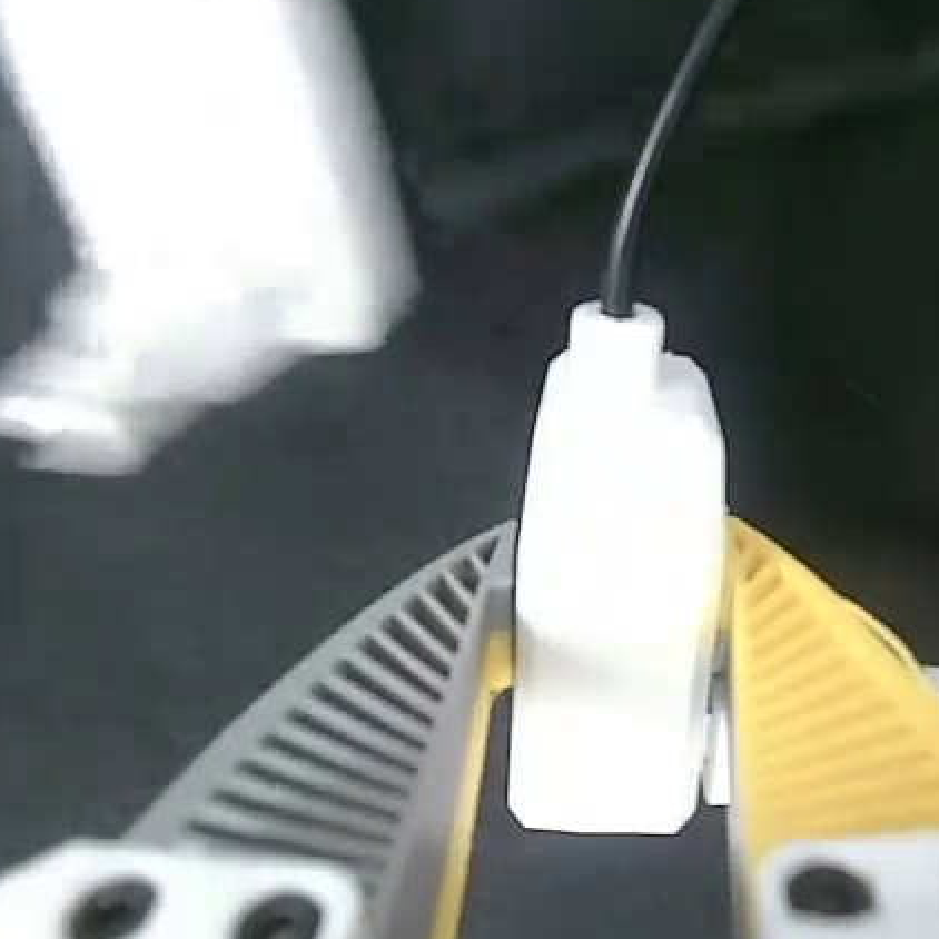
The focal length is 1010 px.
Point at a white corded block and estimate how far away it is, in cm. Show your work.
Position in the image: (624, 499)
Endpoints: (606, 831), (633, 316)
Size in pixels = √((633 − 606)² + (831 − 316)²) = 516 px
Real size ≈ 5.9 cm
Distance = focal length × real size / size in pixels = 1010 × 5.9 / 516 = 11.5 cm
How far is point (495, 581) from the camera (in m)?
0.115
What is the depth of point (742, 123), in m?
0.127
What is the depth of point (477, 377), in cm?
13.9
